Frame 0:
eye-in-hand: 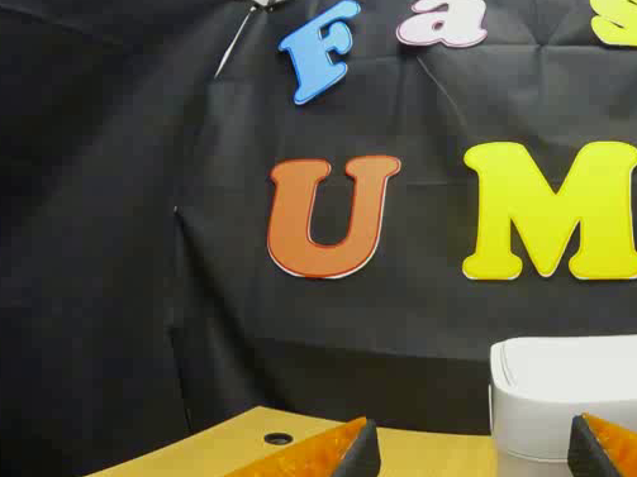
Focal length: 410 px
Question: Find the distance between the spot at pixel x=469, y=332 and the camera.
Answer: about 663 mm

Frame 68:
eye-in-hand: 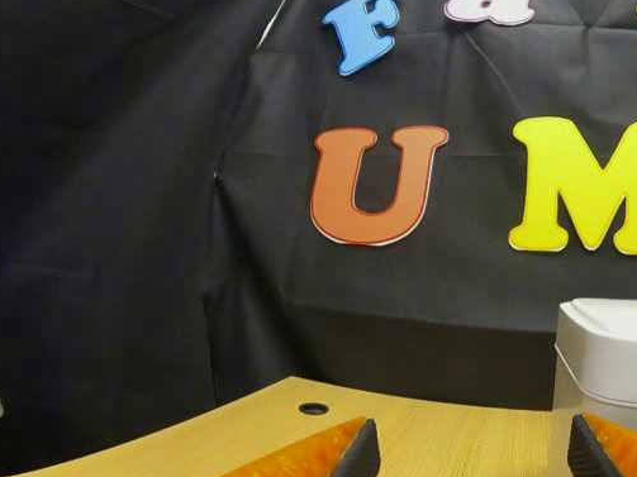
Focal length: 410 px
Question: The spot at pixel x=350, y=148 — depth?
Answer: about 871 mm

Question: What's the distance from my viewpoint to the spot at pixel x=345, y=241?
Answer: about 830 mm

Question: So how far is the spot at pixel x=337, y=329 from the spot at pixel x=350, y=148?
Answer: about 433 mm

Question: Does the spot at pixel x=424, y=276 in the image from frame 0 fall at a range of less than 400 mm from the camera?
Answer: no

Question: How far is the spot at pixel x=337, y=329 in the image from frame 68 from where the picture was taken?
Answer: about 785 mm

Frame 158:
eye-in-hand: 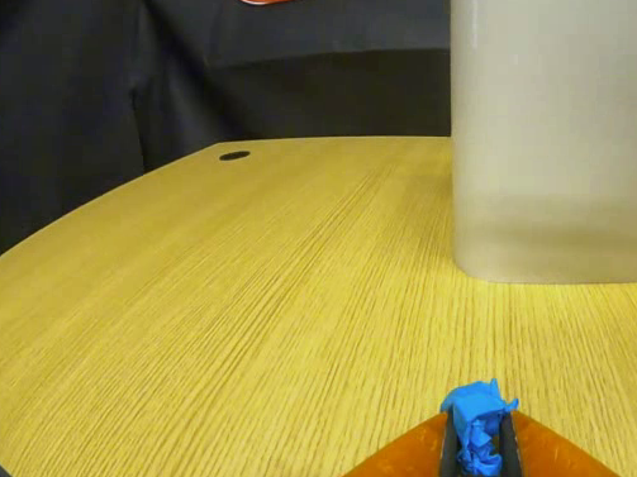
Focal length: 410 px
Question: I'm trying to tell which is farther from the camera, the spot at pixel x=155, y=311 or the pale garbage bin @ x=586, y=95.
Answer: the spot at pixel x=155, y=311

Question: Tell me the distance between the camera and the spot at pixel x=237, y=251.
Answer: about 343 mm

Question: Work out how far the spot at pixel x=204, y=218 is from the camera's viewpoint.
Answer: about 425 mm

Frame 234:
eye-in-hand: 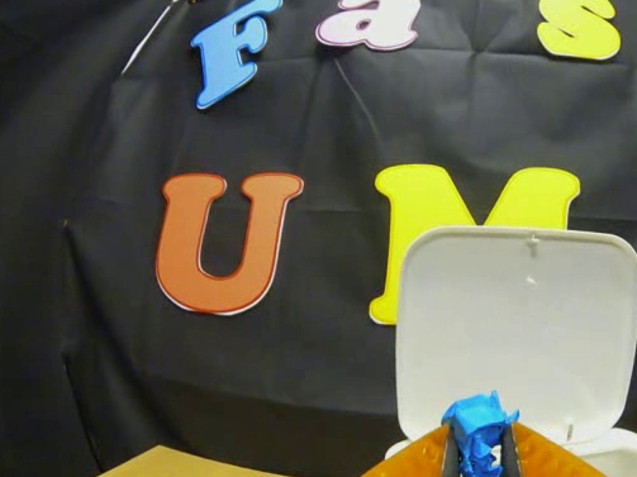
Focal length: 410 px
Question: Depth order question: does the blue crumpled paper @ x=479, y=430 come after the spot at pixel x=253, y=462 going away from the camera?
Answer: no

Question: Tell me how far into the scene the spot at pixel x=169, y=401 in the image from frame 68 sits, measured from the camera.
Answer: about 813 mm

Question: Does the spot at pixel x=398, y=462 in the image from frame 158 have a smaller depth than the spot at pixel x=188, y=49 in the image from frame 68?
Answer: yes

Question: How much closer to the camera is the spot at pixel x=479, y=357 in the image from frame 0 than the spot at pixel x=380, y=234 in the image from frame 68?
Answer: 150 mm

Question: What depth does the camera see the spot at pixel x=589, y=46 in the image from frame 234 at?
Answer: about 612 mm

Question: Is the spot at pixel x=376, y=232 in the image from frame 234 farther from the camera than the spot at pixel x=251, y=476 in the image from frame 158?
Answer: yes

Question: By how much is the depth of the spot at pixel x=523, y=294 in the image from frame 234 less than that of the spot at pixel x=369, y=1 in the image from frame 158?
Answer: 367 mm

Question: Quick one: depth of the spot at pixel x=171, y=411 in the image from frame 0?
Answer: about 849 mm

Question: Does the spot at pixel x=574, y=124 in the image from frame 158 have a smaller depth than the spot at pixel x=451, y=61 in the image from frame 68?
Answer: yes

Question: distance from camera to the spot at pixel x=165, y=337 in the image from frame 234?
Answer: about 711 mm

